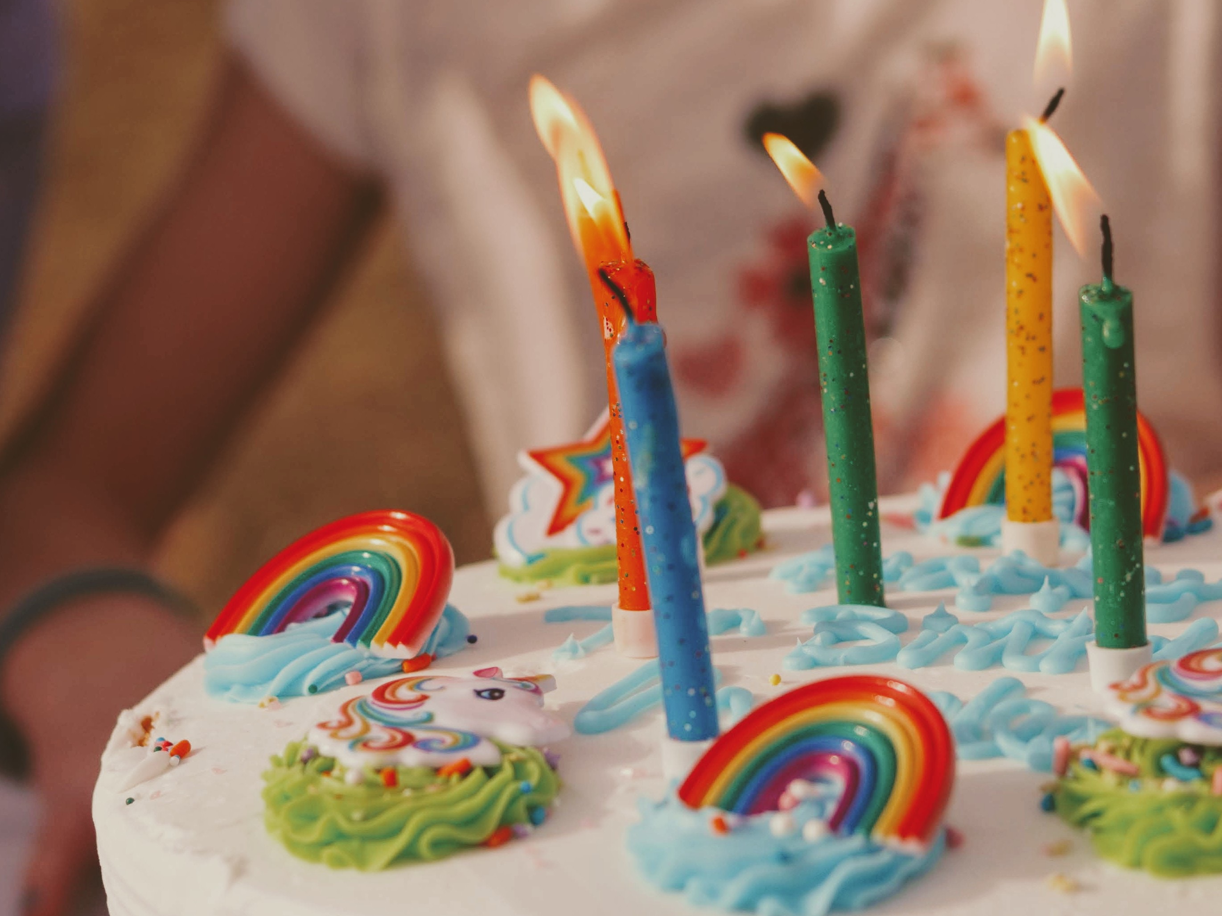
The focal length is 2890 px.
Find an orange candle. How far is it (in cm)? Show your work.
Location: (640, 289)
Edge pixels: (547, 82), (645, 654)
Apparent size = √((645 - 547)² + (654 - 82)²) = 580 px
Physical size ≈ 8.4 cm
Distance from the camera = focal length × physical size / apparent size = 2890 × 8.4 / 580 = 41.9 cm
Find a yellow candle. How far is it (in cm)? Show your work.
Location: (1029, 340)
Edge pixels: (1025, 129), (1029, 521)
Apparent size = √((1029 - 1025)² + (521 - 129)²) = 392 px
Physical size ≈ 6.1 cm
Distance from the camera = focal length × physical size / apparent size = 2890 × 6.1 / 392 = 45.0 cm
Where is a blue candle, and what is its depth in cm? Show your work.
Location: (667, 534)
Edge pixels: (635, 323), (696, 741)
Apparent size = √((696 - 635)² + (741 - 323)²) = 422 px
Physical size ≈ 5.4 cm
Distance from the camera = focal length × physical size / apparent size = 2890 × 5.4 / 422 = 37.0 cm
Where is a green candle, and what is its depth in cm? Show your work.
Location: (1112, 458)
Edge pixels: (1105, 218), (1120, 646)
Apparent size = √((1120 - 1105)² + (646 - 218)²) = 428 px
Physical size ≈ 5.7 cm
Distance from the camera = focal length × physical size / apparent size = 2890 × 5.7 / 428 = 38.5 cm
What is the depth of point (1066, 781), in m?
0.374
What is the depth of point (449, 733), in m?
0.385
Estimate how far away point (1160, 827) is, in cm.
35.8
